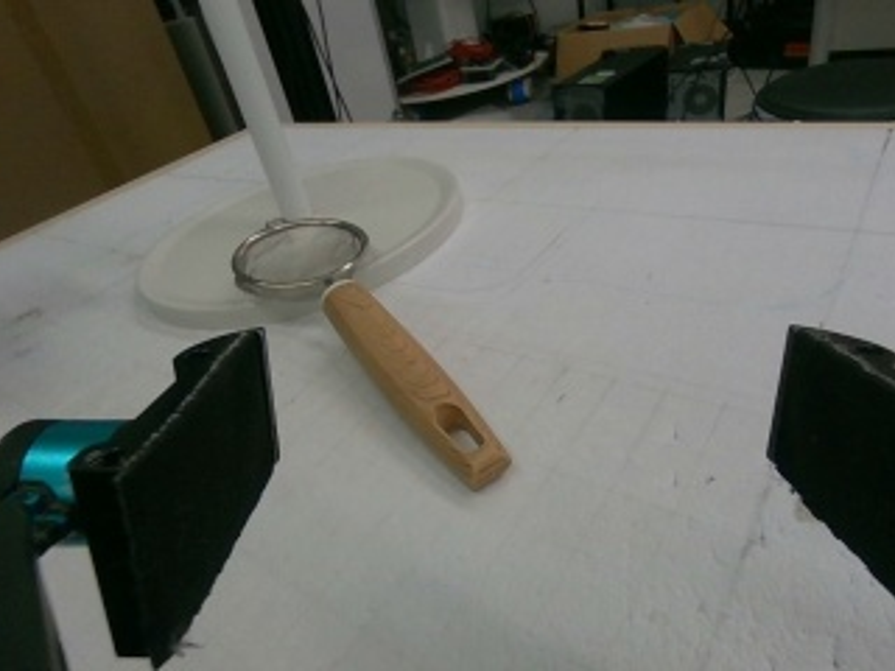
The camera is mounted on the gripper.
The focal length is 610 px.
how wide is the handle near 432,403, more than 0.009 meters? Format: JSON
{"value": true}
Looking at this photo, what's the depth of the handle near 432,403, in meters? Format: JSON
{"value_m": 0.204}
